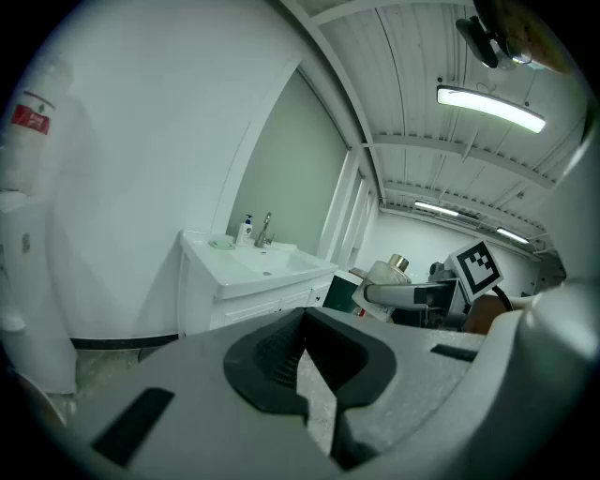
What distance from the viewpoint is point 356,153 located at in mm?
2192

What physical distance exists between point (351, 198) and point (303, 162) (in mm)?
1792

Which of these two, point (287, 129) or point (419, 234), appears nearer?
point (287, 129)

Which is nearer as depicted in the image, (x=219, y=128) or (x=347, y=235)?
(x=219, y=128)

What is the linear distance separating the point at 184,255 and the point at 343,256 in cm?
299.9

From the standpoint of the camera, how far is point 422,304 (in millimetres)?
132

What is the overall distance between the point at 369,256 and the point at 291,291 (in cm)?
455.6

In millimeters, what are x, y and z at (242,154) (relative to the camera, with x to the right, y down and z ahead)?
(-369, -528, 764)

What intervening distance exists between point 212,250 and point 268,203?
69.2cm

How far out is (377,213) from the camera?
453.5 cm

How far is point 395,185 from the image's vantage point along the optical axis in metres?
3.42

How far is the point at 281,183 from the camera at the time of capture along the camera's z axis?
1260 mm

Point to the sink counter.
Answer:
(225, 273)

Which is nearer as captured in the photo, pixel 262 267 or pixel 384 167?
pixel 262 267

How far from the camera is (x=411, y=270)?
397.8 centimetres

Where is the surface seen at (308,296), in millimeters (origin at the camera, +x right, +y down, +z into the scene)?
(46, 382, 895)

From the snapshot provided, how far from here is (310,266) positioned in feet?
3.54

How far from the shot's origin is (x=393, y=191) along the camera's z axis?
361.7cm
